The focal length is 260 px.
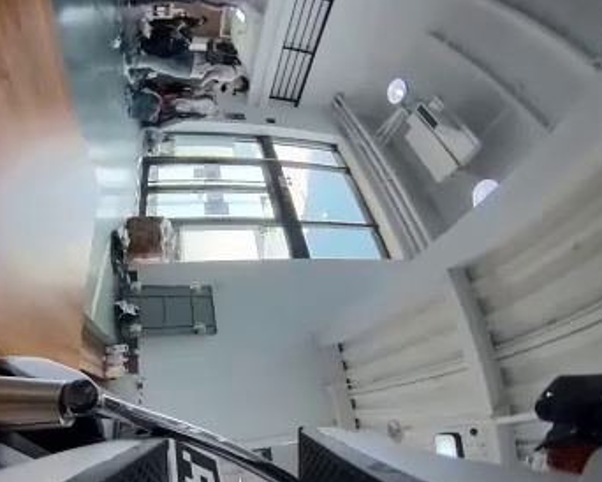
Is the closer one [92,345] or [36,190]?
[36,190]

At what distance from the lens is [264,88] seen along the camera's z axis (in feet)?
20.235

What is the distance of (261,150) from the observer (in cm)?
591.2

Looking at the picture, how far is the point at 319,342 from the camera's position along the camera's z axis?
11.098ft

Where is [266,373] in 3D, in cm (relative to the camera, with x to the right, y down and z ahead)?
(-36.3, 157.8, 290.7)

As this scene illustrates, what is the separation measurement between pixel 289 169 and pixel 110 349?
4.832 metres

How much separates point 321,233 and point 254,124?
117.67 inches

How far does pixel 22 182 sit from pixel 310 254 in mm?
4389

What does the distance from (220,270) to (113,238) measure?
144.4 centimetres

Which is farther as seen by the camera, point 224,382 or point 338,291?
point 338,291

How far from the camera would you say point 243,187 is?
5063 mm

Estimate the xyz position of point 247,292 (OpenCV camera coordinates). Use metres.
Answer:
(-0.691, 0.671, 3.402)

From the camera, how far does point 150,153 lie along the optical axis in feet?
15.590

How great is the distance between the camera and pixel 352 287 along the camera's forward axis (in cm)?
410.3

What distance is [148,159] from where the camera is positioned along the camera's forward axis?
15.367 ft

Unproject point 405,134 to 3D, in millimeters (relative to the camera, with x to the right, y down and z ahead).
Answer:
(2236, -2273, 5767)

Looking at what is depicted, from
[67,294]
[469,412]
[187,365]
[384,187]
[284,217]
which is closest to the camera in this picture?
[67,294]

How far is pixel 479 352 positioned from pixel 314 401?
212.4 cm

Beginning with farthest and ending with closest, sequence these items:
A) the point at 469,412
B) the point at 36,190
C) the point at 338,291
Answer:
the point at 338,291, the point at 469,412, the point at 36,190

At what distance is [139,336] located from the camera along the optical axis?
2.547m

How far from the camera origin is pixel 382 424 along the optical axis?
241.1 cm

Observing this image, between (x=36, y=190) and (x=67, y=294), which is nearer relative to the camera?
(x=36, y=190)

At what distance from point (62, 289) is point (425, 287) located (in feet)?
7.206
